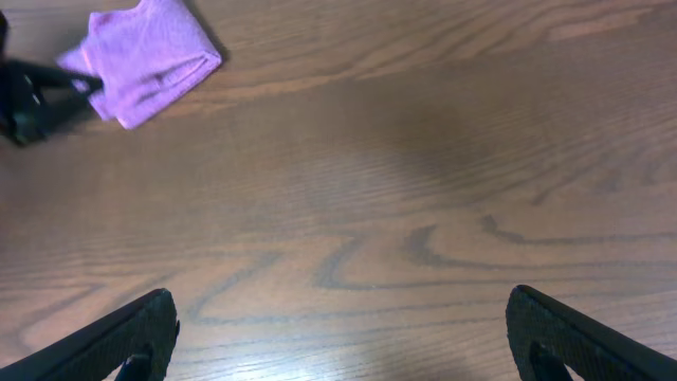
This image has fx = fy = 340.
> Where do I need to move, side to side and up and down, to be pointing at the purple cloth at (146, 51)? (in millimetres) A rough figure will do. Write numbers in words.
Two hundred eighteen millimetres to the left, then fifty-three millimetres up.
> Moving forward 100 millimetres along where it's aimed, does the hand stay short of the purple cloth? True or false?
True.
